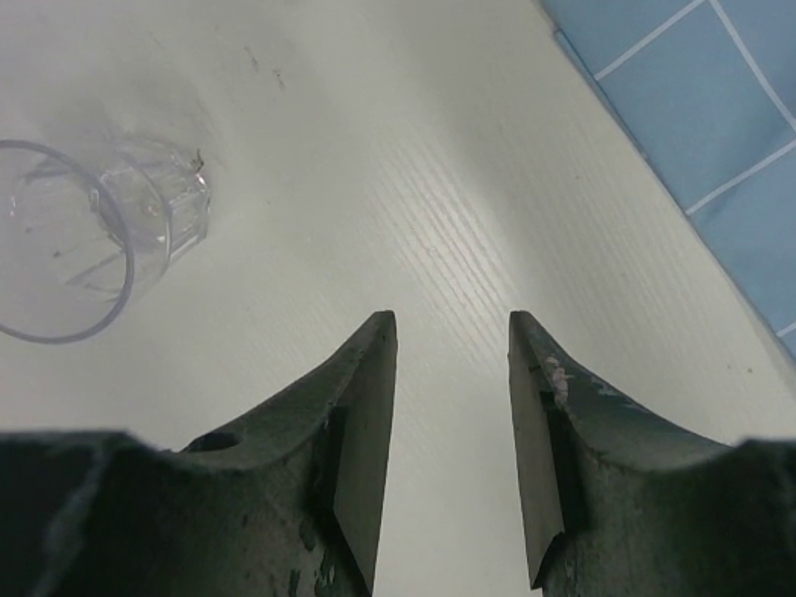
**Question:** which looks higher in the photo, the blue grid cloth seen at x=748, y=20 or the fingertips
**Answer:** the blue grid cloth seen at x=748, y=20

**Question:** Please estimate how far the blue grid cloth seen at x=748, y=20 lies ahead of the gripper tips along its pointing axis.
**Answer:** 0.173 meters

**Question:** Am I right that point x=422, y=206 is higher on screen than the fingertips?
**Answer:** yes

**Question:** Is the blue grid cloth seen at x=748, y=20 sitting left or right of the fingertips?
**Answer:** right

